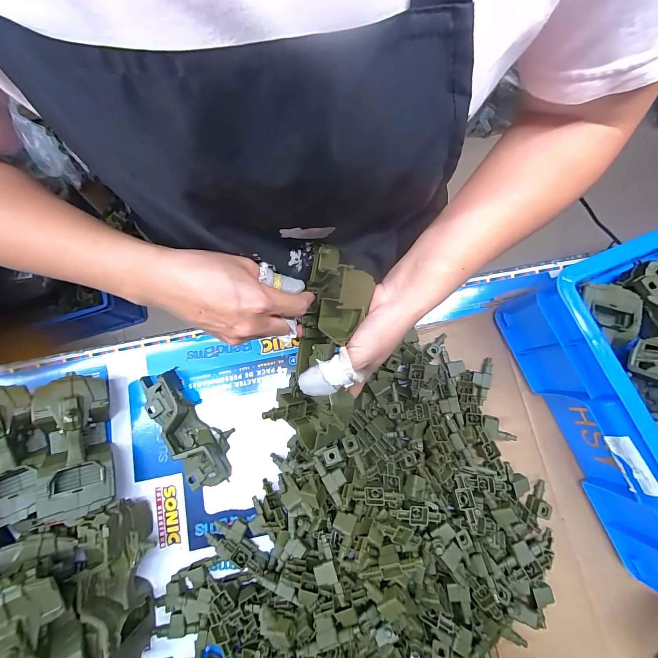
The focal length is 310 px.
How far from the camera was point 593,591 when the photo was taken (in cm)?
40.5

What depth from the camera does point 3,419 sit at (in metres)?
0.402

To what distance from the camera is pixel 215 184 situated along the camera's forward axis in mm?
162

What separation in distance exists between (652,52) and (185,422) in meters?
0.561

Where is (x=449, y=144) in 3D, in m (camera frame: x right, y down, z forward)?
(0.065, -0.099, 0.168)

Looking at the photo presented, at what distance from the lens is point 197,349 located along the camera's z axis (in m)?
0.479

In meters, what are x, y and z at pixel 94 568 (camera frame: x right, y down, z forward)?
(-0.269, 0.275, 0.358)

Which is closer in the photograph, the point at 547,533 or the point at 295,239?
the point at 295,239

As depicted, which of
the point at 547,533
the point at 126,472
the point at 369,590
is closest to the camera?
the point at 369,590

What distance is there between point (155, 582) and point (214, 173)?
1.748 ft

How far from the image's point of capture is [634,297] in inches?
16.70

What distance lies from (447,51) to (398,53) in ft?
0.070

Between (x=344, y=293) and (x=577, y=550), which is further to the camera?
(x=577, y=550)

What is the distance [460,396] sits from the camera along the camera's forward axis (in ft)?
1.393

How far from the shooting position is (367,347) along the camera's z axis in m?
0.252

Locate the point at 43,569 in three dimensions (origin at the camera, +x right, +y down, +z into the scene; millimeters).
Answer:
(-309, 261, 337)

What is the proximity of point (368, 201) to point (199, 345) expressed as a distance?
0.375m

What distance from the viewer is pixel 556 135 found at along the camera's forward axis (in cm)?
22.6

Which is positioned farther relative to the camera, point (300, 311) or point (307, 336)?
point (307, 336)

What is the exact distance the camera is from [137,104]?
12.8cm

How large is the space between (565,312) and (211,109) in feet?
1.311

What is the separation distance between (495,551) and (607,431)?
199mm

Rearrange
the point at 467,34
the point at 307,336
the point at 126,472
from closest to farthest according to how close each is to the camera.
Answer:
the point at 467,34 < the point at 307,336 < the point at 126,472
